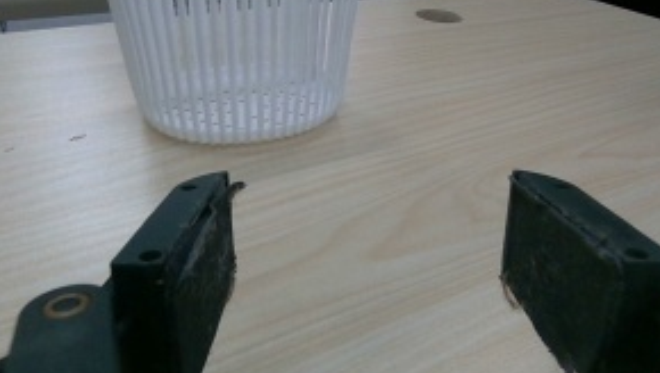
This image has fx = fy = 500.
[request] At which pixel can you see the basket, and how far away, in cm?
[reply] <233, 44>, 22.9 centimeters
